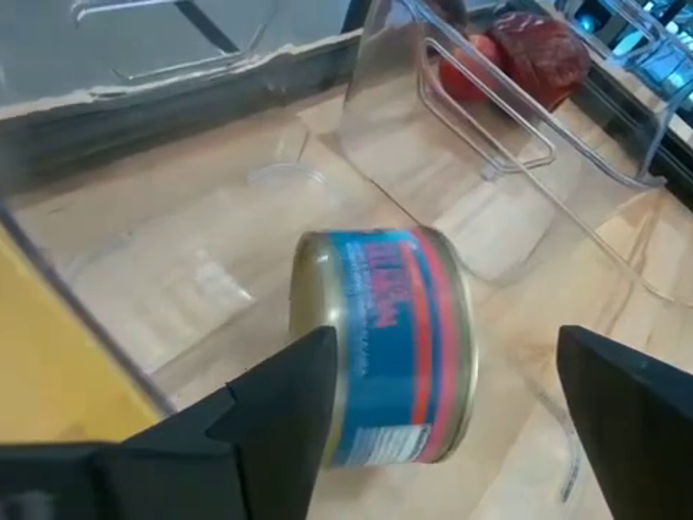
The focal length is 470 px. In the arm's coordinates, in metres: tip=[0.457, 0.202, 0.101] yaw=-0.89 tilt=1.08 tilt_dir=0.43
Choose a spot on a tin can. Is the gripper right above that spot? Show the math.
Tin can: pixel (386, 340)
Spot straight below the gripper: (411, 386)
Gap right in the image ~ -0.009 m
Gap up in the image ~ 0.010 m
Image right, in the arm's axes = (cos(yaw), sin(yaw)) = (cos(-0.89), sin(-0.89)) = (0.629, -0.777)
Image up, in the arm's axes = (-sin(yaw), cos(yaw)) = (0.777, 0.629)
Move = gap right * image right + gap up * image up = -0.009 * (0.629, -0.777) + 0.010 * (0.777, 0.629) = (0.002, 0.013) m
Target = tip + move = (0.457, 0.202) + (0.002, 0.013) = (0.459, 0.215) m
Length of the move = sqrt(0.002**2 + 0.013**2) = 0.013 m
Lined up (within 0.02 m)? 0.013 < 0.02, so yes
